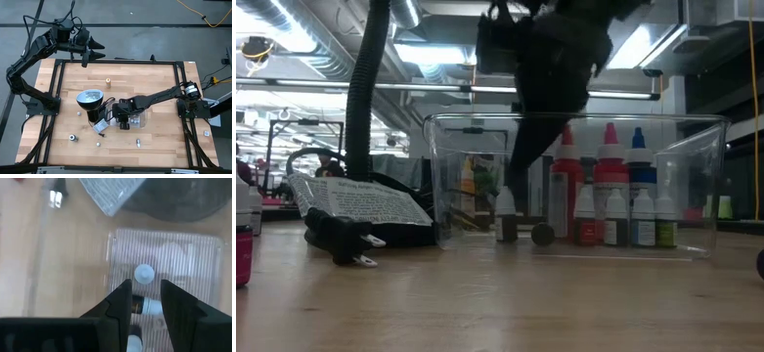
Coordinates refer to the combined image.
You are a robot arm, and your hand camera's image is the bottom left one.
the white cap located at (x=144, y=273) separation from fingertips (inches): 2.1
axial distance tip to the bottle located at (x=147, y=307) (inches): 1.3
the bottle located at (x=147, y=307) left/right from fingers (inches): right 0.2
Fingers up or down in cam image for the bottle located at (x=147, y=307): down
